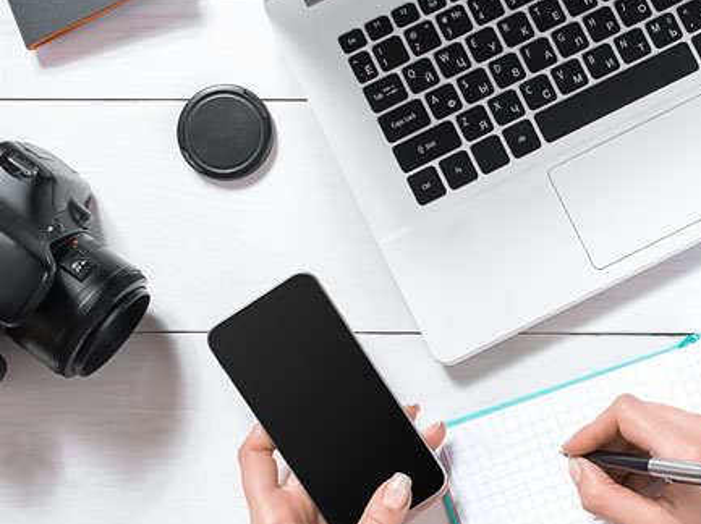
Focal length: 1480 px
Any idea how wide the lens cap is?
Around 5.6 cm across.

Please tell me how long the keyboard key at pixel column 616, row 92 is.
Approximately 9.4 cm.

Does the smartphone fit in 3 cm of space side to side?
No

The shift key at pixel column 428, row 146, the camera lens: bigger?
The camera lens is the larger one.

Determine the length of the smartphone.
Maybe 14.4 cm.

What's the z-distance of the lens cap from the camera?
Maybe 86.5 cm.

